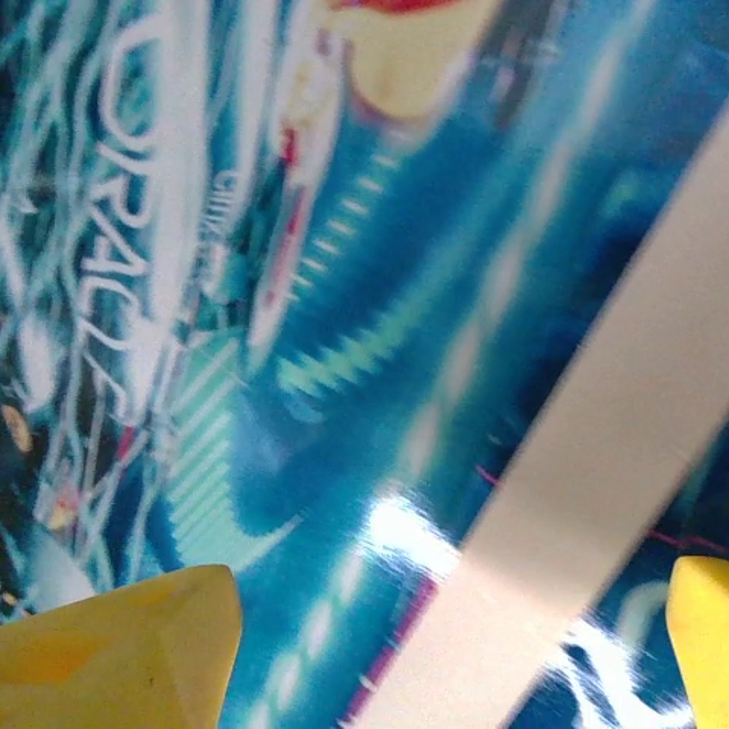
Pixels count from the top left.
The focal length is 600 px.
what in-plane offset gets the end effector aligned with the cream strip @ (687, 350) in the wrist cam view
Answer:
right by 37 millimeters, up by 34 millimeters
How much approach distance remains between the fingertips and the cream strip?
Answer:
17 millimeters
